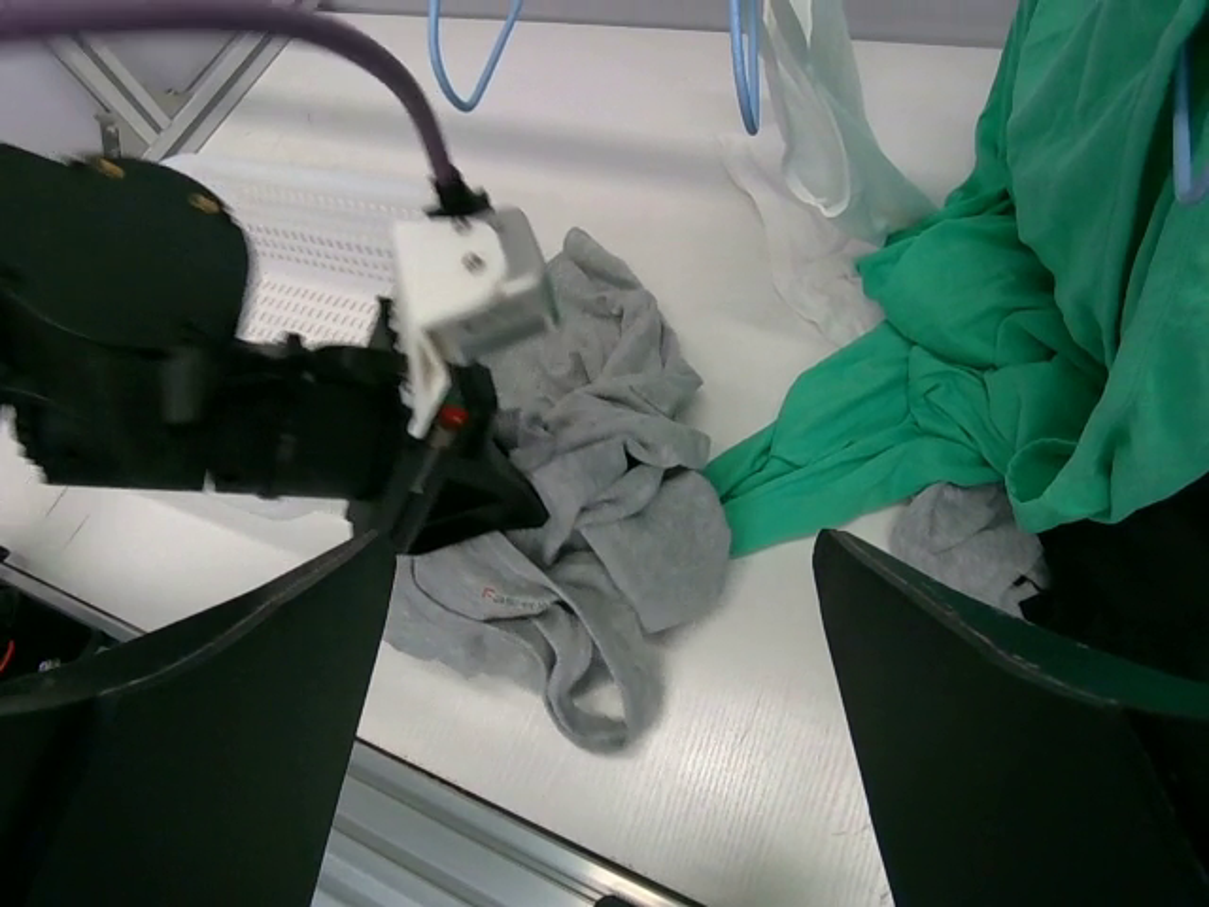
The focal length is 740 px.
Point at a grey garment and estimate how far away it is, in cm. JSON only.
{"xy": [556, 605], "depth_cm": 40.8}
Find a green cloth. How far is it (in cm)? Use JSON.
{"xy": [1034, 359], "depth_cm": 40.5}
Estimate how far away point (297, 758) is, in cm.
10.7
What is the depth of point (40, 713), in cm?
6.1
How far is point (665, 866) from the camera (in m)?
0.400
